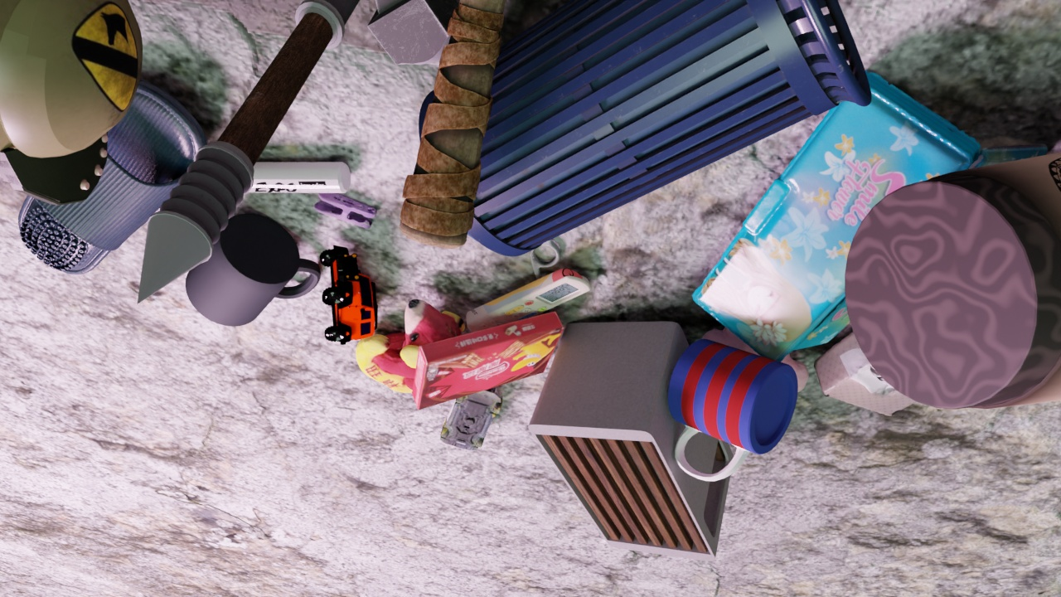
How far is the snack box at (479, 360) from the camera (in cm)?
70.1
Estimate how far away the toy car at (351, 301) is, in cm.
69.1
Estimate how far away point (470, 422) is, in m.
0.80
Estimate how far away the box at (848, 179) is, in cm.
57.2
